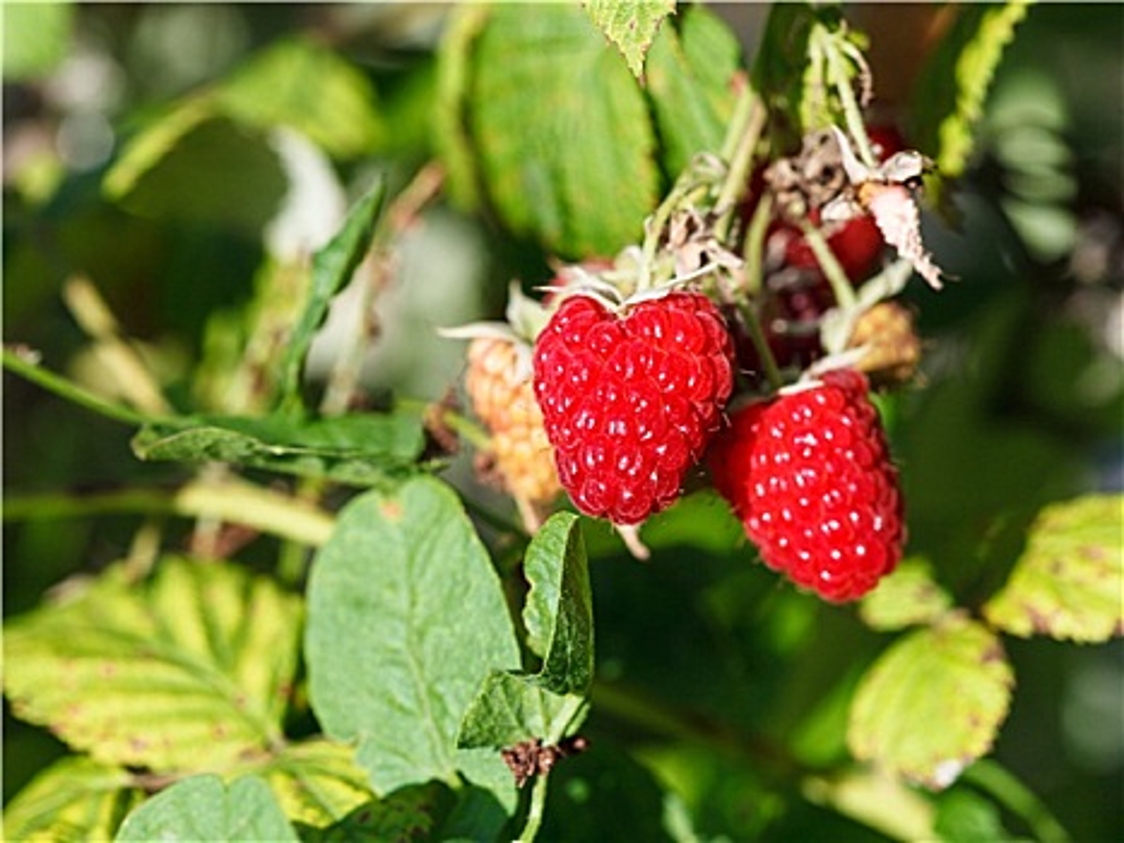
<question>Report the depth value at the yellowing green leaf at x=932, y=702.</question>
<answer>314mm</answer>
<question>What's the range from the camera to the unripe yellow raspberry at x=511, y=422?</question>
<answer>289mm</answer>
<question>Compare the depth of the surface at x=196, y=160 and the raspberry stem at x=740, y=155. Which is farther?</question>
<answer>the surface at x=196, y=160</answer>
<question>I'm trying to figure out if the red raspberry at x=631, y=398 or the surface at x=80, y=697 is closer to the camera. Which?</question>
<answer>the red raspberry at x=631, y=398</answer>
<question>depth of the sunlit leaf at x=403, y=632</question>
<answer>285mm</answer>
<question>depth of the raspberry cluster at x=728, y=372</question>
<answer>271mm</answer>
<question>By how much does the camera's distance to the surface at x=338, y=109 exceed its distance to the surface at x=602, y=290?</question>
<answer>140mm</answer>
